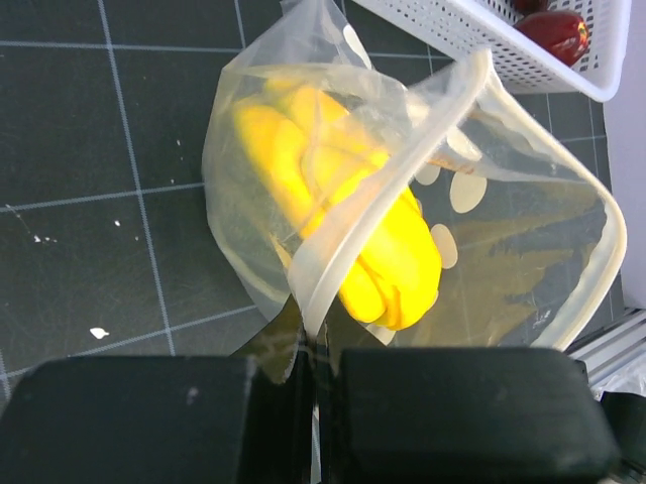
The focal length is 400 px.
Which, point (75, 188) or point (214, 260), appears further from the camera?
point (214, 260)

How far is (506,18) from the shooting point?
1.587 feet

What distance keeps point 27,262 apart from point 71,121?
0.102m

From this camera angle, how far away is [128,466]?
0.029 metres

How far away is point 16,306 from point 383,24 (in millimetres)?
402

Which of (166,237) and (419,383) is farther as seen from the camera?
(166,237)

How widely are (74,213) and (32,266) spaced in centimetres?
4.4

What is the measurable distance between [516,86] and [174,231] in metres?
0.419

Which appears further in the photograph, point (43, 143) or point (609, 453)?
point (43, 143)

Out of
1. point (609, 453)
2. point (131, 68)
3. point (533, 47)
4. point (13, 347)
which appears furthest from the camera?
point (533, 47)

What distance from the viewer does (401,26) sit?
40.5 centimetres

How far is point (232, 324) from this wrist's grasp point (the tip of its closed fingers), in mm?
201

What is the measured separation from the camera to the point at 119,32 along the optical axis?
29.0cm

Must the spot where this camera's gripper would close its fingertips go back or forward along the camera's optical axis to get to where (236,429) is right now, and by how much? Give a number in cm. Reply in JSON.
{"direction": "back", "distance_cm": 11.6}

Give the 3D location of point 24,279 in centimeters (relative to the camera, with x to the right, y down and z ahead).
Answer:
(-20.1, 2.4, 26.3)

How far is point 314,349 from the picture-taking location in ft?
0.299

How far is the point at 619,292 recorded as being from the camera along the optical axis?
628 millimetres

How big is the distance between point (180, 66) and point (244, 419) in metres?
0.333

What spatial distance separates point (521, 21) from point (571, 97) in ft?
0.640

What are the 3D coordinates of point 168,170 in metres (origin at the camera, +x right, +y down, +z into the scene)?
(-0.121, -0.057, 0.307)

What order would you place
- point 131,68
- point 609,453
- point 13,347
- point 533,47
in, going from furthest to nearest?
point 533,47 → point 131,68 → point 13,347 → point 609,453

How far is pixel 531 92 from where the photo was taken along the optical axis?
469mm

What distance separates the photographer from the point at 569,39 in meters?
0.406

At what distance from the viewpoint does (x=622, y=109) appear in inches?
23.88

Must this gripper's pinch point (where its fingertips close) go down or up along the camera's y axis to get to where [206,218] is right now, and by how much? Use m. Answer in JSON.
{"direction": "up", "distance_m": 0.039}

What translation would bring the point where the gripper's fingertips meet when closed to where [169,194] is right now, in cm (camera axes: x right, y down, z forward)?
(-11.7, -5.7, 15.8)

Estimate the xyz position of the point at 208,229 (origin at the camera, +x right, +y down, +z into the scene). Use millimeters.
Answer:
(-94, -12, 321)
